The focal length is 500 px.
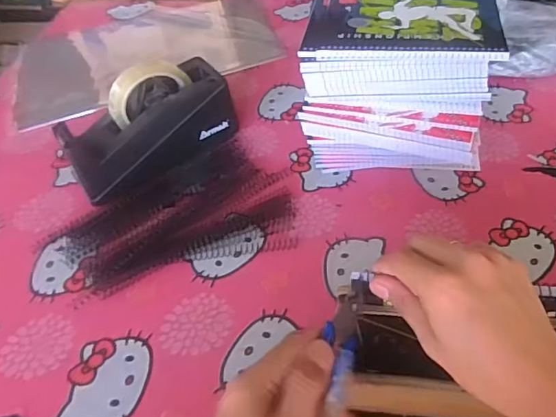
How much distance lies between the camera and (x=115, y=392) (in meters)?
0.517

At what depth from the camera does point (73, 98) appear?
33.46 inches

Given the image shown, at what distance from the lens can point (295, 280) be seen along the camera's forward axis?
0.551 metres

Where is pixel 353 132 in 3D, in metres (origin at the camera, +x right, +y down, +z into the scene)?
(0.088, -0.087, 0.563)

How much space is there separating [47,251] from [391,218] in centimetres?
38.6

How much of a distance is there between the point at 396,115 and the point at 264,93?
0.931 feet

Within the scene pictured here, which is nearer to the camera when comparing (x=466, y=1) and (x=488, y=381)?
(x=488, y=381)

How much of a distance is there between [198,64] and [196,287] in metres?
0.295

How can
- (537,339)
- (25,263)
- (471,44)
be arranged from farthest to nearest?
(25,263) → (471,44) → (537,339)

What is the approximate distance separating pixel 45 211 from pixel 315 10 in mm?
404

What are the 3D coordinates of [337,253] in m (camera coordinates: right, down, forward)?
(0.069, 0.047, 0.562)

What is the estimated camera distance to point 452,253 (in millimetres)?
302

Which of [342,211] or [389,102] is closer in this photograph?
[389,102]

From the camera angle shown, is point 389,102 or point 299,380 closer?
point 299,380

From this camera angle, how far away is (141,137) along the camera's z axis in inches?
24.83

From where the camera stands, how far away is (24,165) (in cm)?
73.4

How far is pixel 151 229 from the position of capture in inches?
24.48

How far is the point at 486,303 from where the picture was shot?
28.6cm

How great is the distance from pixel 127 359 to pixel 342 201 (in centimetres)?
26.8

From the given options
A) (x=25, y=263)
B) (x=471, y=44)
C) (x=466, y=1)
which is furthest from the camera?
(x=25, y=263)

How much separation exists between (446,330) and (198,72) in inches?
19.57

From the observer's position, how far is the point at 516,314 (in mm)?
286

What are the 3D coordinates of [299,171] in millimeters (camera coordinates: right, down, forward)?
(32, -49, 644)
